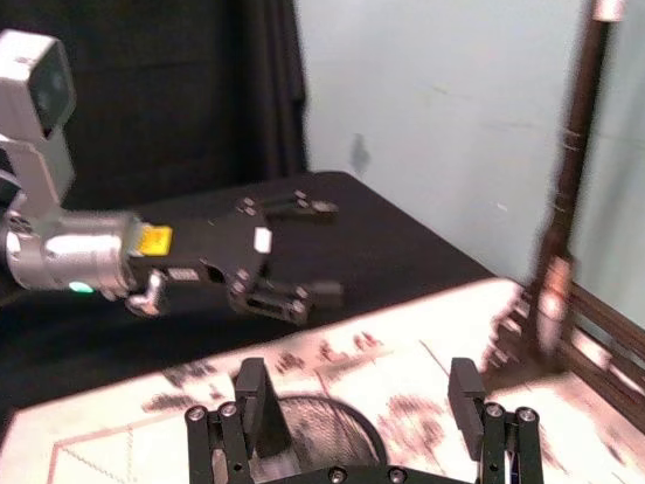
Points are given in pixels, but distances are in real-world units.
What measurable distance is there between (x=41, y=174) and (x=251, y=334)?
23.8 centimetres

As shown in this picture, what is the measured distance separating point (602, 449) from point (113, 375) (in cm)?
38.8

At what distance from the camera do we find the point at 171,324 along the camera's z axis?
17.84 inches

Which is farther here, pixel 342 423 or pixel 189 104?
pixel 189 104

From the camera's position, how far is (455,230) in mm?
615

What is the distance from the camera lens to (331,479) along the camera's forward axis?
0.343 feet

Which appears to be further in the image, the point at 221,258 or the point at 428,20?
the point at 428,20

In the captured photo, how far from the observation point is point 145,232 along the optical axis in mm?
320

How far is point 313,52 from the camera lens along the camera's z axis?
0.909 m

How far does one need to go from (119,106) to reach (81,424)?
0.615 metres

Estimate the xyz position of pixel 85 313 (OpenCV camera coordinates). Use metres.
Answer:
(-0.241, 0.073, 0.476)

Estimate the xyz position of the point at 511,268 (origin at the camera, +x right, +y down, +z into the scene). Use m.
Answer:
(0.219, 0.030, 0.523)

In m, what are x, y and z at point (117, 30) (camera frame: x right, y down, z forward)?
(-0.344, -0.355, 0.767)

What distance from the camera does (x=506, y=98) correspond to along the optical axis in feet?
1.531

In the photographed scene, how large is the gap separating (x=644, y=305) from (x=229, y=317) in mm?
375

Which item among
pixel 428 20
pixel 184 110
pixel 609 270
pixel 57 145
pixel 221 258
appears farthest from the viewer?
pixel 184 110

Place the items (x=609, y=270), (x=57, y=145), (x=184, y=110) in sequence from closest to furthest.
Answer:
(x=57, y=145) < (x=609, y=270) < (x=184, y=110)

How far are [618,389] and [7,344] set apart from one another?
514mm

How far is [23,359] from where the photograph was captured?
0.428 meters

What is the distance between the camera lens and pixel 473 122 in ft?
1.729

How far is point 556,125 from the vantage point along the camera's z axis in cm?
41.7

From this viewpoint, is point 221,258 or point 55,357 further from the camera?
point 55,357

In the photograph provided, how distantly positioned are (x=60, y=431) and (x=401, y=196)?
54.3cm
